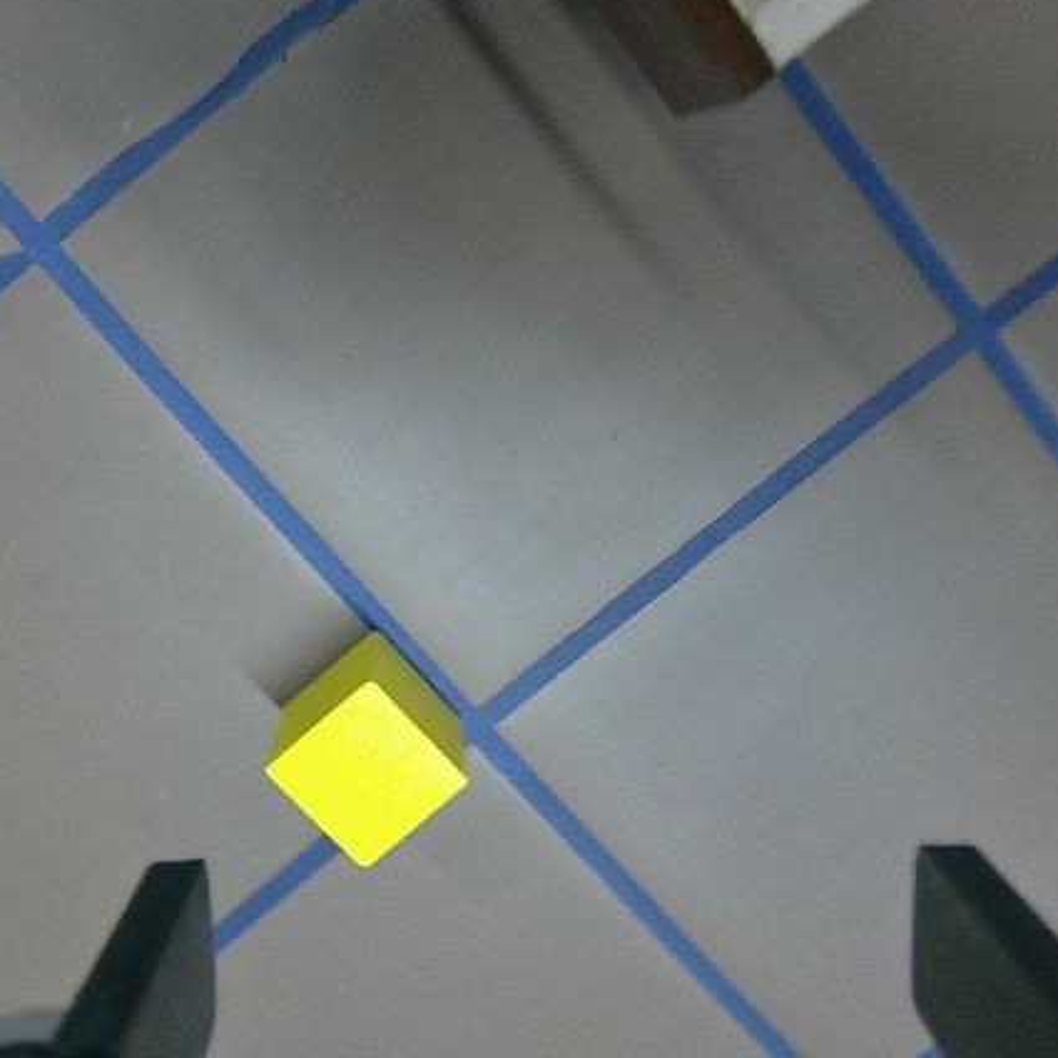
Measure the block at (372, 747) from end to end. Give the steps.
True size ≈ 6.6 cm
Edge pixels: (301, 810), (436, 692)
Size in pixels = sqrt((436 - 301)^2 + (810 - 692)^2) = 179 px
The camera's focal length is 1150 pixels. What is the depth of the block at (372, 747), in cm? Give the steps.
Distance = focal length * true size / size in pixels = 1150 * 6.6 / 179 = 42.4 cm
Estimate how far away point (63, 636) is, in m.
0.431
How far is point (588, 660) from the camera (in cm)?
44.4
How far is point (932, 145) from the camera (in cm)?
41.2
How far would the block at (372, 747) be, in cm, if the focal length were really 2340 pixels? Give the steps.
Distance = focal length * true size / size in pixels = 2340 * 6.6 / 179 = 86.3 cm
